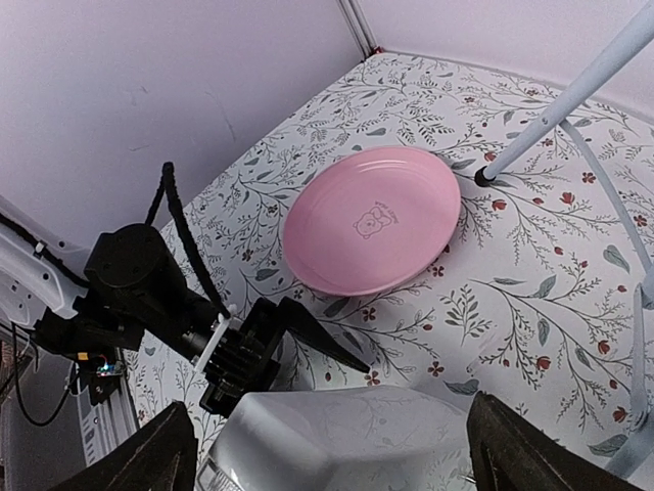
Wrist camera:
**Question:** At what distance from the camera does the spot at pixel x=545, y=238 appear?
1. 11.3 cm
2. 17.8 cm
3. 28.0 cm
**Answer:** 3. 28.0 cm

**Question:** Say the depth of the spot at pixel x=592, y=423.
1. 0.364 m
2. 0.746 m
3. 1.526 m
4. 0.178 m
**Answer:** 4. 0.178 m

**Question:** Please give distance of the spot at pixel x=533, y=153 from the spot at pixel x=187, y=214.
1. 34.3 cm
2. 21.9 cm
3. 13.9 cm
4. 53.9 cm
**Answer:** 4. 53.9 cm

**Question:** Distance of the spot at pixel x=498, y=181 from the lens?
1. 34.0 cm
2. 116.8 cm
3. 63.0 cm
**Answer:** 1. 34.0 cm

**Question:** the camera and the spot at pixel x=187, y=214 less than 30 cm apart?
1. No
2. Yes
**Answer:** 1. No

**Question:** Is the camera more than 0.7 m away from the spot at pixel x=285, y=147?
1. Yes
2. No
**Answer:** 2. No

